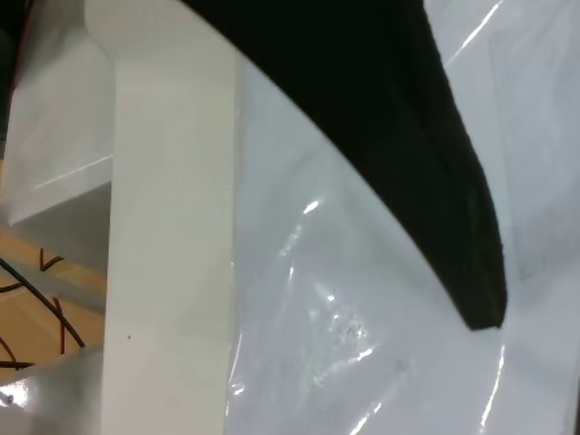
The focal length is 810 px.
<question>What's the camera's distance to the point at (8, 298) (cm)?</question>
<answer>164.7 cm.</answer>
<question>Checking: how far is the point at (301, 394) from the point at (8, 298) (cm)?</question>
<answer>148.2 cm.</answer>
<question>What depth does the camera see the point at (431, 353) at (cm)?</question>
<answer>25.2 cm.</answer>
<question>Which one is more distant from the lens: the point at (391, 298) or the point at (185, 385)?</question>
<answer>The point at (185, 385).</answer>
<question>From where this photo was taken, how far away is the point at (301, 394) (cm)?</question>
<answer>27.7 cm.</answer>
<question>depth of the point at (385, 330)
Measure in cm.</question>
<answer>26.5 cm.</answer>
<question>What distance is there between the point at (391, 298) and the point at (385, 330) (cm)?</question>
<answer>1.1 cm.</answer>
